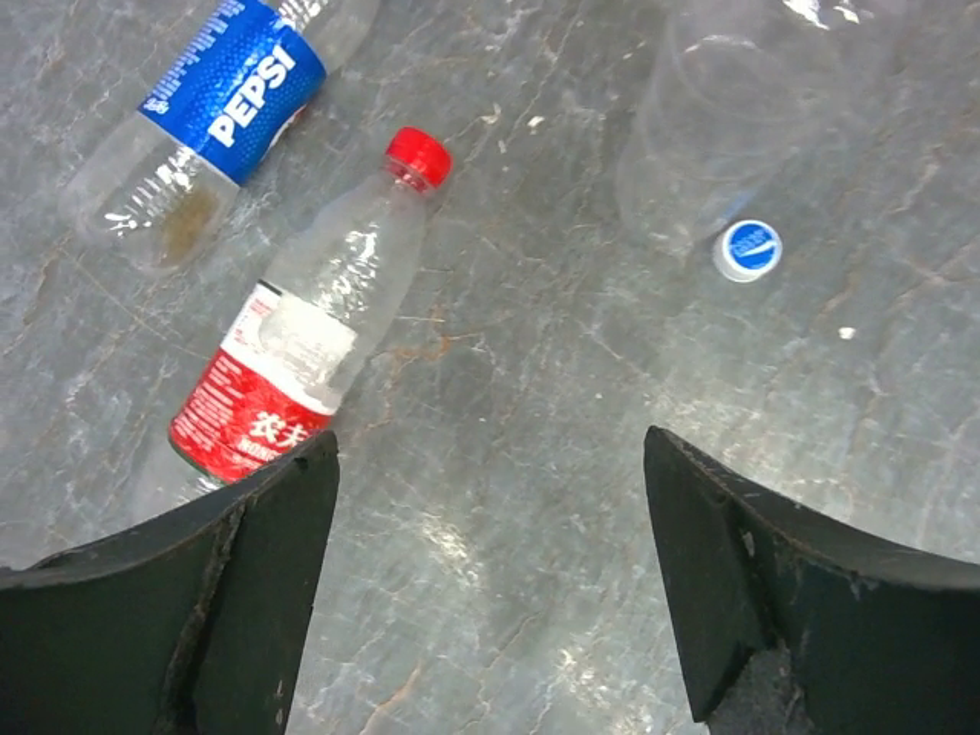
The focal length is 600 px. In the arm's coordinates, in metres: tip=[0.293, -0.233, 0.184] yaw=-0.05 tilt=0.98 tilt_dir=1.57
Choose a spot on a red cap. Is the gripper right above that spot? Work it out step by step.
Red cap: pixel (414, 146)
Spot straight below the gripper: (517, 442)
Gap right in the image ≈ -0.047 m
Gap up in the image ≈ 0.140 m
Image right, in the arm's axes = (cos(yaw), sin(yaw)) = (cos(-0.05), sin(-0.05)) = (0.999, -0.050)
Image up, in the arm's axes = (-sin(yaw), cos(yaw)) = (0.050, 0.999)
Move = gap right · image right + gap up · image up = -0.047 · (0.999, -0.050) + 0.140 · (0.050, 0.999) = (-0.040, 0.142) m
Target = tip + move = (0.293, -0.233) + (-0.040, 0.142) = (0.253, -0.091) m
Distance to move = √((-0.040)² + 0.142²) = 0.148 m
Lined up (within 0.02 m)? 0.148 ≥ 0.02, so no
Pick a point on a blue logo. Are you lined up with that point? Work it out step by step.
Blue logo: pixel (247, 72)
Spot straight below the gripper: (517, 442)
Gap right in the image ≈ -0.125 m
Gap up in the image ≈ 0.175 m
Image right, in the arm's axes = (cos(yaw), sin(yaw)) = (cos(-0.05), sin(-0.05)) = (0.999, -0.050)
Image up, in the arm's axes = (-sin(yaw), cos(yaw)) = (0.050, 0.999)
Move = gap right · image right + gap up · image up = -0.125 · (0.999, -0.050) + 0.175 · (0.050, 0.999) = (-0.116, 0.181) m
Target = tip + move = (0.293, -0.233) + (-0.116, 0.181) = (0.177, -0.052) m
Distance to move = √((-0.116)² + 0.181²) = 0.215 m
Lined up (within 0.02 m)? 0.215 ≥ 0.02, so no
